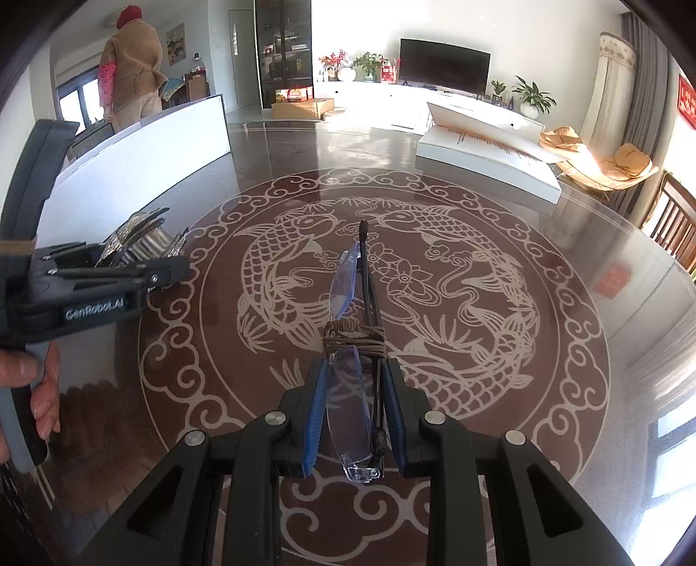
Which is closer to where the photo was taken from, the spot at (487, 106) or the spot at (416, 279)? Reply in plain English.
I'd say the spot at (416, 279).
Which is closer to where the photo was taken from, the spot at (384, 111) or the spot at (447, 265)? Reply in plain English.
I'd say the spot at (447, 265).
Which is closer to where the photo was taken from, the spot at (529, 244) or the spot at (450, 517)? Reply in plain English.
I'd say the spot at (450, 517).
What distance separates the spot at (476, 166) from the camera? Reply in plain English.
28.9 centimetres, roughly.
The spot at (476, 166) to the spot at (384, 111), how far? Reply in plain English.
Roughly 281.4 centimetres.
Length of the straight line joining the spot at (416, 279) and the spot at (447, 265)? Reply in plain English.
roughly 2.9 centimetres
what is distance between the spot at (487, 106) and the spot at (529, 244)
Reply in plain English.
Just about 267.2 centimetres.
